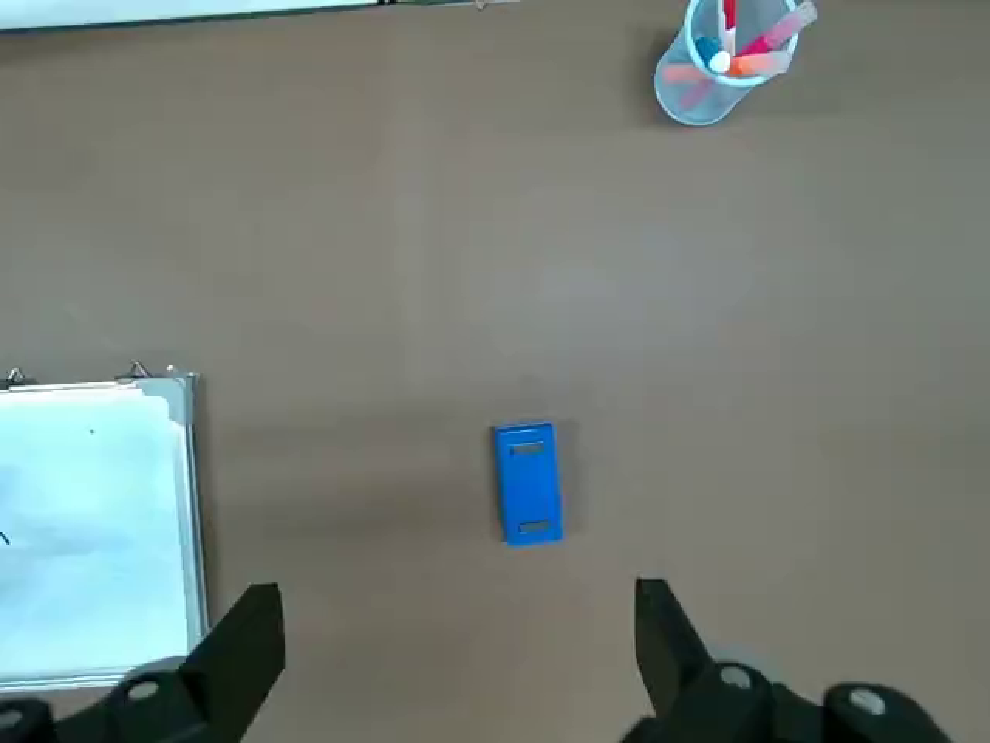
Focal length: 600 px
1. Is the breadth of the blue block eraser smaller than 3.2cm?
no
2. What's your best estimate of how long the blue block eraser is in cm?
10.8cm
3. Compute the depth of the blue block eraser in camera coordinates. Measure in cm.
53.9cm
